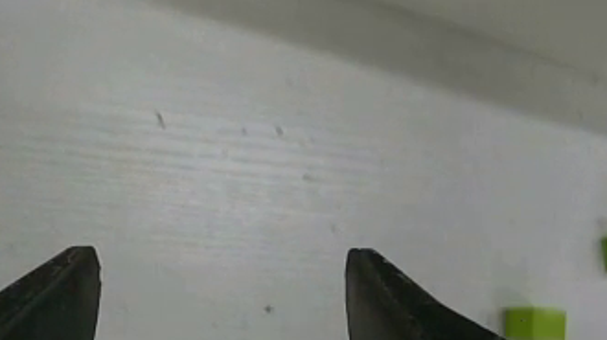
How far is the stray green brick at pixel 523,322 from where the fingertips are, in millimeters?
approx. 167 millimeters
